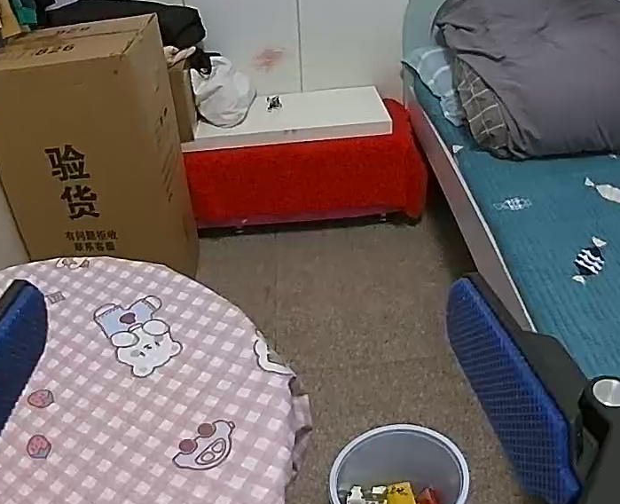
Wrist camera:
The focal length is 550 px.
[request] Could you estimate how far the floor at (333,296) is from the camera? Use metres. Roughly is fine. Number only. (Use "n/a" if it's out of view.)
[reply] 1.6
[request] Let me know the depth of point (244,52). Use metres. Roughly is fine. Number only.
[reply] 1.8
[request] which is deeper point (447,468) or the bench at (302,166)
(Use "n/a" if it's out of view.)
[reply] bench at (302,166)
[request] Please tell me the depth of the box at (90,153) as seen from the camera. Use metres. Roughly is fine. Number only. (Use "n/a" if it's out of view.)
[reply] 1.2
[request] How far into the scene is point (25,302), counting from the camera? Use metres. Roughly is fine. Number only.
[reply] 0.1
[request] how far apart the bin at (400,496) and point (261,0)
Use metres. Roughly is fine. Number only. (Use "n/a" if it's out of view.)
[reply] 1.5
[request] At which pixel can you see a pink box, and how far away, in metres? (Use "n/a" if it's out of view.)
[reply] n/a
